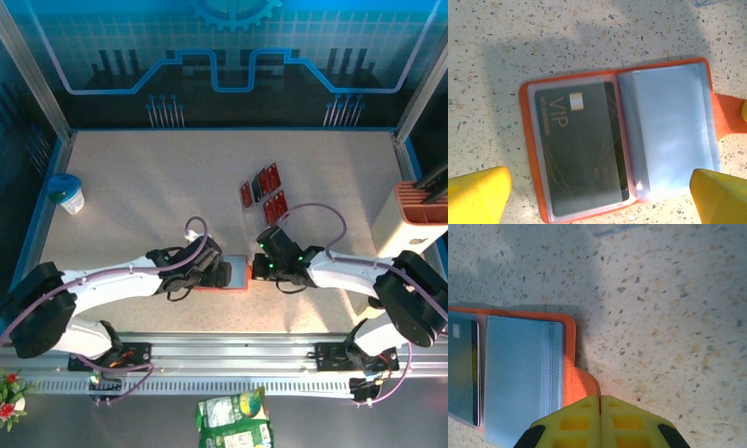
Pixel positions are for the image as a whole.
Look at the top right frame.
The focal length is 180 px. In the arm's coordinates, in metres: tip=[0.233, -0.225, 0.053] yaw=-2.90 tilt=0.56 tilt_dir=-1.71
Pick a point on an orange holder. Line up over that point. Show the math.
Orange holder: at (668, 126)
Where the gripper would land: (590, 163)
Offset right in the picture ≈ 0.059 m
Offset up in the picture ≈ 0.025 m
Picture right, in the arm's axes = (cos(yaw), sin(yaw)) = (cos(-2.90), sin(-2.90)) = (-0.971, -0.239)
Picture up, in the arm's axes = (-sin(yaw), cos(yaw)) = (0.239, -0.971)
Move = offset right × picture right + offset up × picture up = 0.059 × (-0.971, -0.239) + 0.025 × (0.239, -0.971) = (-0.051, -0.038) m
New position = tip + move = (0.233, -0.225) + (-0.051, -0.038) = (0.182, -0.263) m
Length of the move = √((-0.051)² + (-0.038)²) = 0.064 m
Lined up before moving (within 0.02 m)? 0.064 ≥ 0.02, so no
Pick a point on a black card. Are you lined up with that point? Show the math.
Black card: at (581, 149)
Where the gripper would land: (590, 163)
Offset right in the picture ≈ -0.006 m
Offset up in the picture ≈ 0.010 m
Picture right, in the arm's axes = (cos(yaw), sin(yaw)) = (cos(-2.90), sin(-2.90)) = (-0.971, -0.239)
Picture up, in the arm's axes = (-sin(yaw), cos(yaw)) = (0.239, -0.971)
Move = offset right × picture right + offset up × picture up = -0.006 × (-0.971, -0.239) + 0.010 × (0.239, -0.971) = (0.008, -0.008) m
New position = tip + move = (0.233, -0.225) + (0.008, -0.008) = (0.241, -0.233) m
Length of the move = √(0.008² + (-0.008)²) = 0.011 m
Lined up (within 0.02 m)? 0.011 < 0.02, so yes
